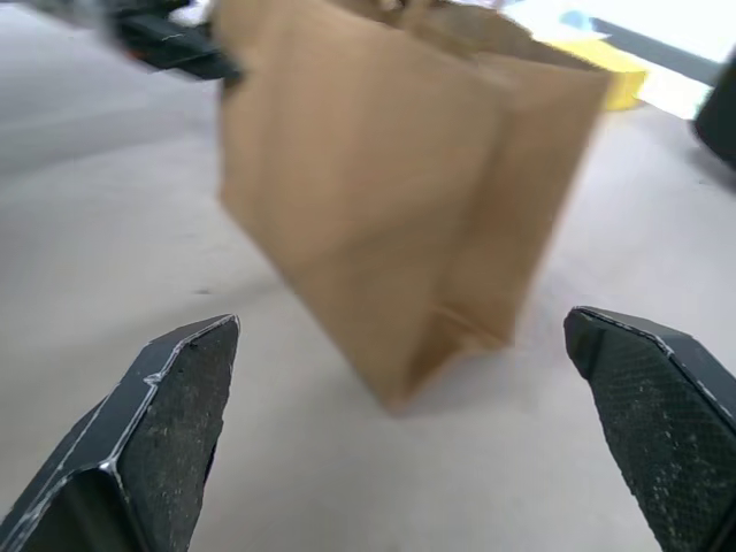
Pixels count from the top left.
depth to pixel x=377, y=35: 17 centimetres
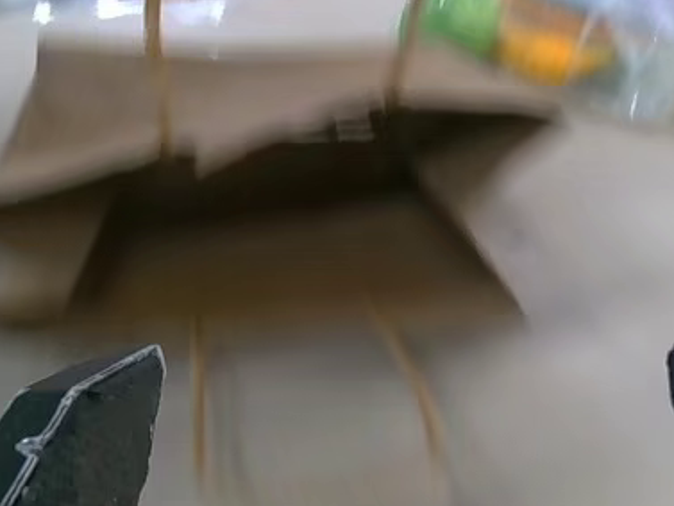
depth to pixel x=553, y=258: 32 centimetres
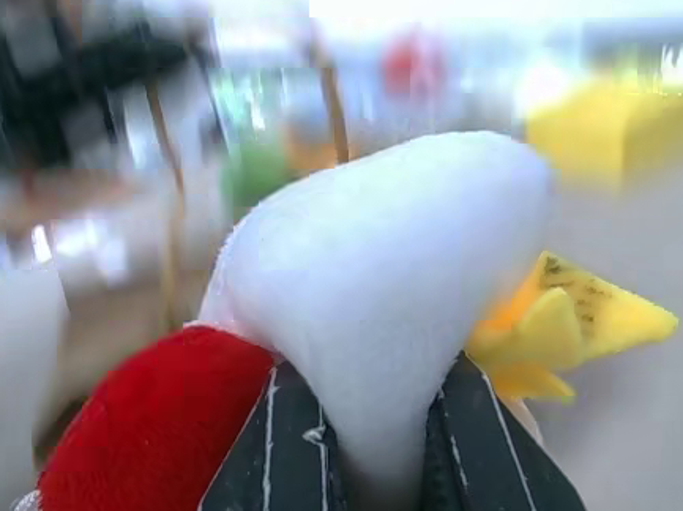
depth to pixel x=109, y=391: 9 centimetres
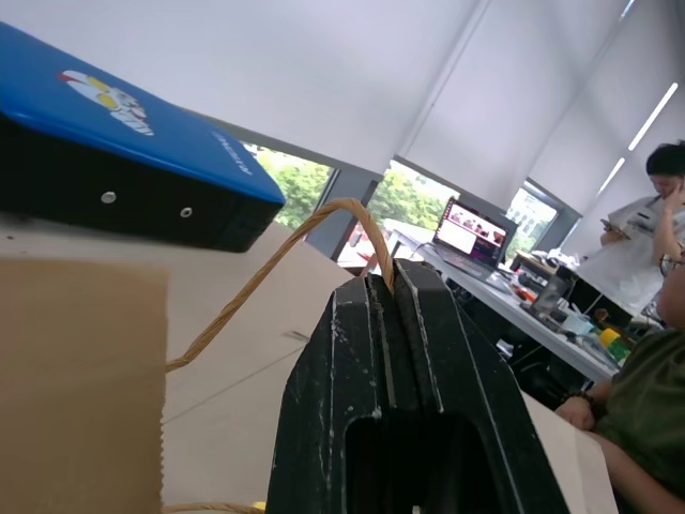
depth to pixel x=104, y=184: 39 centimetres
